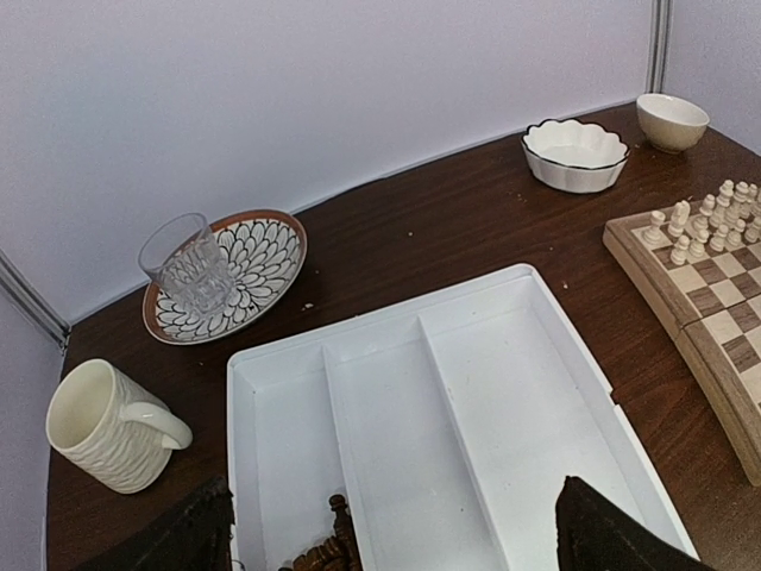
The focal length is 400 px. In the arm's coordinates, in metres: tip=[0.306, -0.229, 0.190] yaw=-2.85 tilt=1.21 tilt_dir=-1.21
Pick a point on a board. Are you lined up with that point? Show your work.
Board: at (704, 300)
Spot straight below the gripper: (440, 568)
Offset right in the picture ≈ 0.249 m
Offset up in the picture ≈ 0.170 m
Picture right, in the arm's axes = (cos(yaw), sin(yaw)) = (cos(-2.85), sin(-2.85)) = (-0.958, -0.287)
Picture up, in the arm's axes = (-sin(yaw), cos(yaw)) = (0.287, -0.958)
Move = offset right · picture right + offset up · picture up = 0.249 · (-0.958, -0.287) + 0.170 · (0.287, -0.958) = (-0.190, -0.234) m
Goal = tip + move = (0.306, -0.229) + (-0.190, -0.234) = (0.116, -0.463) m
Distance to move = √((-0.190)² + (-0.234)²) = 0.301 m
Lined up (within 0.02 m)? 0.301 ≥ 0.02, so no
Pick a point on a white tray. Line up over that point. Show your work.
White tray: at (447, 407)
Spot straight below the gripper: (440, 568)
Offset right in the picture ≈ 0.010 m
Offset up in the picture ≈ 0.118 m
Picture right, in the arm's axes = (cos(yaw), sin(yaw)) = (cos(-2.85), sin(-2.85)) = (-0.958, -0.287)
Picture up, in the arm's axes = (-sin(yaw), cos(yaw)) = (0.287, -0.958)
Move = offset right · picture right + offset up · picture up = 0.010 · (-0.958, -0.287) + 0.118 · (0.287, -0.958) = (0.024, -0.116) m
Goal = tip + move = (0.306, -0.229) + (0.024, -0.116) = (0.330, -0.345) m
Distance to move = √(0.024² + (-0.116)²) = 0.118 m
Lined up before moving (within 0.02 m)? 0.118 ≥ 0.02, so no
